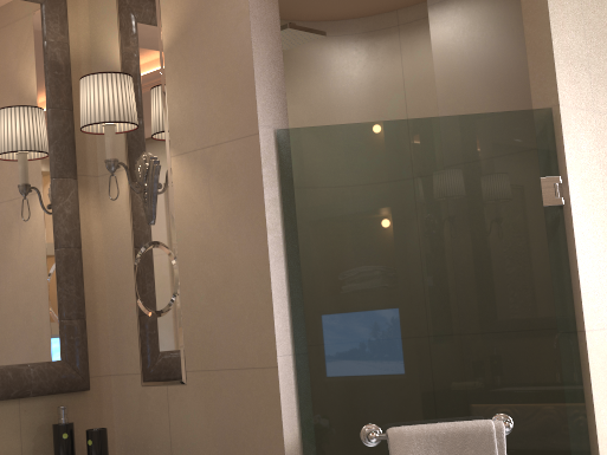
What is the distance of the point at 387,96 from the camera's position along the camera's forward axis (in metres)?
4.30

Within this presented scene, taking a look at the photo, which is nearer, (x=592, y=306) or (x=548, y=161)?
(x=592, y=306)

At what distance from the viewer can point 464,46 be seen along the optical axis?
3.94m

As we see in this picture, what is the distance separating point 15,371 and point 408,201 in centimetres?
385

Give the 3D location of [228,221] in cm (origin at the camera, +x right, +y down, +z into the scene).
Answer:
(-21, -2, 296)

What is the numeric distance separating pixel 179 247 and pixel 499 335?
350 cm

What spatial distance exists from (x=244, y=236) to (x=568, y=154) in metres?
0.94

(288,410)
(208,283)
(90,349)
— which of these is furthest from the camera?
(90,349)

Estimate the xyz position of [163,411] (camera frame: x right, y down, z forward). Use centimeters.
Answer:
(-42, 55, 314)

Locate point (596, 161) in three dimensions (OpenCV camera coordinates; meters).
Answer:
(0.85, -0.19, 3.08)

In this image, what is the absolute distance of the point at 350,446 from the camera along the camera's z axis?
19.7 feet

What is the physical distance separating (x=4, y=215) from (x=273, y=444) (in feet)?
3.45

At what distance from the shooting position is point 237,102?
9.66ft

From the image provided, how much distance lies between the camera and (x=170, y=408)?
3.12m

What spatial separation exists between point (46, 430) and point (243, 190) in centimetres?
95

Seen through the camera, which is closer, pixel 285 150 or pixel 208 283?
pixel 208 283

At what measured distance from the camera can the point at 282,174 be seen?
580cm

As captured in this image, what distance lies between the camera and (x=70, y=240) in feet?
10.6

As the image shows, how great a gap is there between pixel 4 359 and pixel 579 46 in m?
1.91

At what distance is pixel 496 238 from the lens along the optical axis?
6.37 meters

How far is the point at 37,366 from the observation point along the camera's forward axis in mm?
3087

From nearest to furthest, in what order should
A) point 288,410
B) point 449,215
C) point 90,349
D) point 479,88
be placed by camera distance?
point 288,410
point 90,349
point 479,88
point 449,215

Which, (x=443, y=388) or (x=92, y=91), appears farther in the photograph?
(x=443, y=388)
